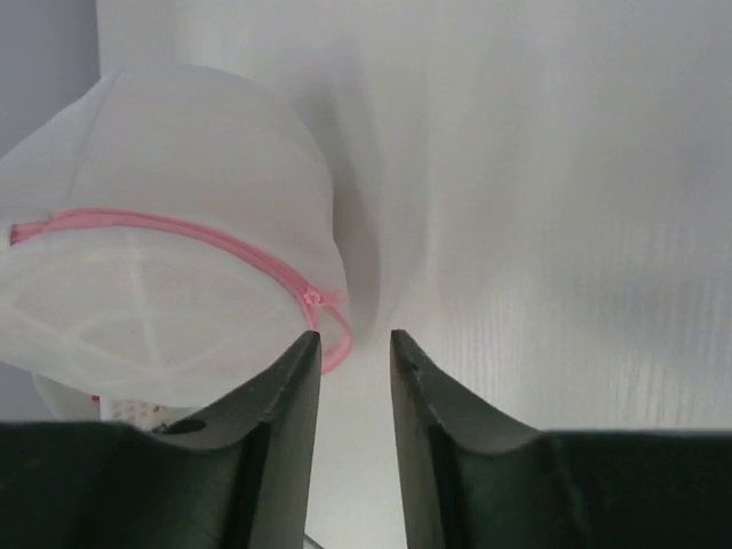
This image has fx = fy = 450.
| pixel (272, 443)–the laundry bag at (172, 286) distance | 0.15 m |
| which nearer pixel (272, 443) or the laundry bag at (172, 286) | pixel (272, 443) |
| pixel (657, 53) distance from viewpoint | 0.18 m |
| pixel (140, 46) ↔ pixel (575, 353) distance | 0.60 m |
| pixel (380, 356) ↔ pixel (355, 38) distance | 0.21 m |
